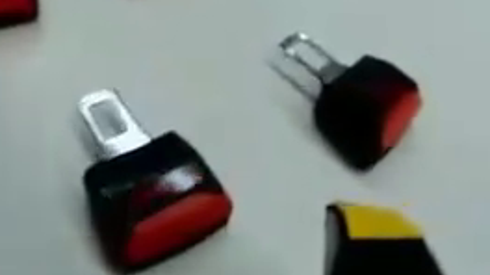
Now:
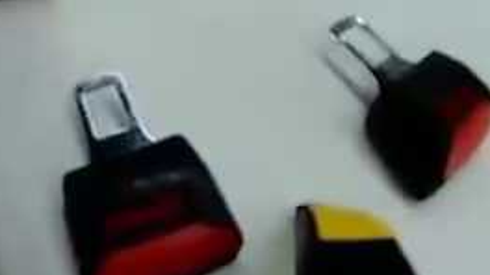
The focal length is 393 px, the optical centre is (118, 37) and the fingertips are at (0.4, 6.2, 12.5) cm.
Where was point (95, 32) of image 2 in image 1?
[83, 55]
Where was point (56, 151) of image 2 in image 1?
[65, 154]
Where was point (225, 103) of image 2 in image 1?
[200, 105]
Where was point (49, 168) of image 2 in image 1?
[60, 168]
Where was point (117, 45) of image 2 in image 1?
[104, 64]
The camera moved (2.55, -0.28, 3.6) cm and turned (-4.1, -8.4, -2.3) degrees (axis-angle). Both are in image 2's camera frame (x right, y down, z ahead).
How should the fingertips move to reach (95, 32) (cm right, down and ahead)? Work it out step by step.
In image 1: (83, 55)
Lens distortion: small
Corrected for the turn = (83, 55) rotated by (4.1, 8.4, 2.3) degrees = (141, 27)
Shift in x = 141 - 95 = 46 px
Pixels from centre = 141 - 118 = 23 px
Depth = (focal length · move right - pixels from centre · move ahead) / shift = (393 · 2.55 - 23 · 3.6) / 46 = (1002.15 - 82.8) / 46 = 919.35 / 46 = 20.0 cm
Right of the camera = (x - centre x) · depth / focal length = (95 - 118) · 20.0 / 393 = -1.2 cm
Down from the camera = (y - centre y) · depth / focal length = (32 - 37) · 20.0 / 393 = -0.3 cm
Offset = (right, down, depth) - fingertips = (-1.2, -0.3, 20.0) - (0.4, 6.2, 12.5) = (-1.6, -6.5, 7.5) cm
Would the fingertips close on that exact spot? no
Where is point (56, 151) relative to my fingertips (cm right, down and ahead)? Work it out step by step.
In image 1: (65, 154)
Lens distortion: small
Corrected for the turn = (65, 154) rotated by (4.1, 8.4, 2.3) degrees = (119, 122)
Shift in x = 119 - 56 = 63 px
Pixels from centre = 119 - 118 = 1 px
Depth = (focal length · move right - pixels from centre · move ahead) / shift = (393 · 2.55 - 1 · 3.6) / 63 = (1002.15 - 3.6) / 63 = 998.55 / 63 = 15.8 cm
Right of the camera ≈ -2.6 cm
Down from the camera ≈ 4.7 cm
Offset = (right, down, depth) - fingertips = (-2.6, 4.7, 15.8) - (0.4, 6.2, 12.5) = (-3.0, -1.5, 3.3) cm
Would the fingertips close on that exact spot? no
